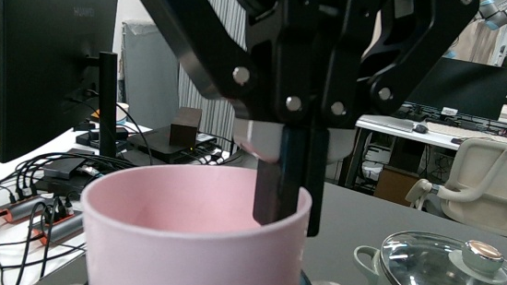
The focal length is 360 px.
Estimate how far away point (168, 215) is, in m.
0.137
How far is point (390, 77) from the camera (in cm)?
13.0
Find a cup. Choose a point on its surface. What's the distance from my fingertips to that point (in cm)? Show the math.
Where the fingertips would meet: pixel (204, 275), depth ≈ 16.4 cm
Cup: pixel (196, 283), depth ≈ 8.0 cm
Forward = object depth - fingertip depth = 8.0 - 16.4 = -8.4 cm
Right of the fingertips ≈ 0.4 cm
Down from the fingertips ≈ -3.0 cm
Distance = √(forward² + right² + down²) = √((-8.4)² + 0.4² + (-3.0)²) = 8.9 cm
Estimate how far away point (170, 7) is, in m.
0.107
